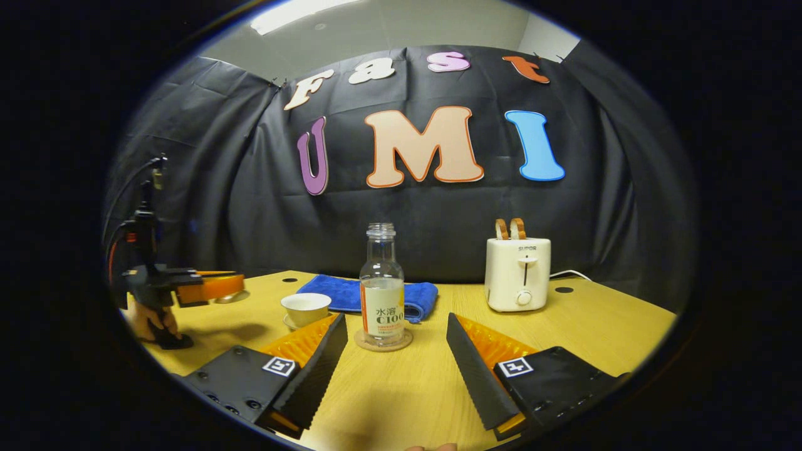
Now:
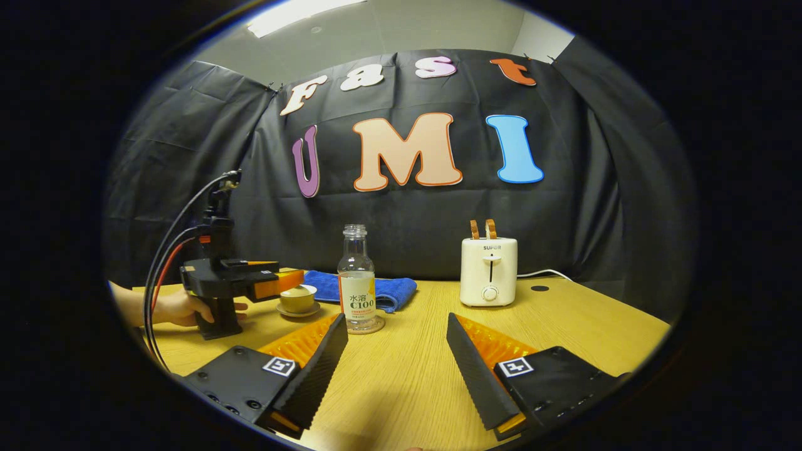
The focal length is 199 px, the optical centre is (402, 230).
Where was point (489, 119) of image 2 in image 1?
[507, 114]
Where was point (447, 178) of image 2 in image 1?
[467, 174]
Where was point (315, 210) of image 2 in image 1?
[322, 208]
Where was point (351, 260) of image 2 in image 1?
[376, 267]
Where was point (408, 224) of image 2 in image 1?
[427, 223]
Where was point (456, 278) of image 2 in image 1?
[478, 281]
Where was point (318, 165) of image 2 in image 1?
[326, 159]
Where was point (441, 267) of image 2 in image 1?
[461, 269]
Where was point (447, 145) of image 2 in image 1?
[467, 139]
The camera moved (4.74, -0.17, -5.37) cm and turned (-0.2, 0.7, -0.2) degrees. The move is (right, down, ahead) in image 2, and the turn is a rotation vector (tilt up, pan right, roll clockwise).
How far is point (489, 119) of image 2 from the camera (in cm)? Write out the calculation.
Same point in image 1: (507, 114)
Lens distortion: too large to triangulate
Depth: about 56.7 cm
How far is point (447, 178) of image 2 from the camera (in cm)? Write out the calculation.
Same point in image 1: (467, 174)
Lens distortion: too large to triangulate
Depth: about 61.2 cm
